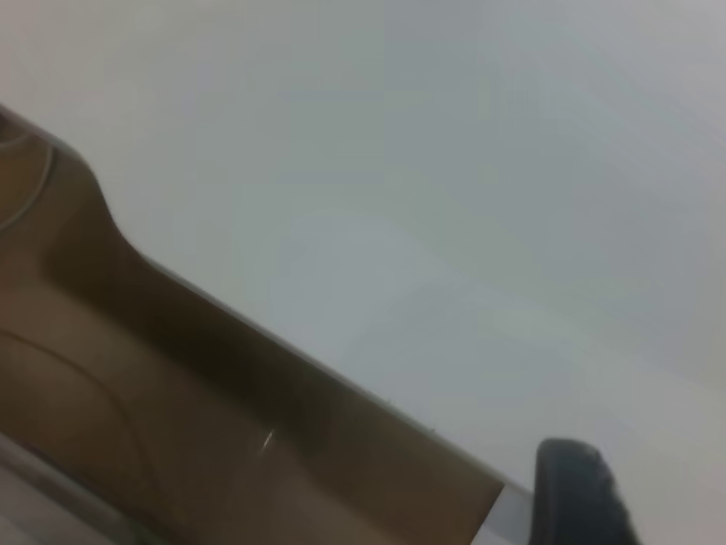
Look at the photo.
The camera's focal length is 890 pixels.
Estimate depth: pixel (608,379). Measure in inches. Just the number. 14.5
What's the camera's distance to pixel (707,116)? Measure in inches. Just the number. 15.7
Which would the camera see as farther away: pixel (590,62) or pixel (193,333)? pixel (193,333)
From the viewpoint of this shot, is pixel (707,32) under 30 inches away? yes
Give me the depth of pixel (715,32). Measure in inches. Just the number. 16.1
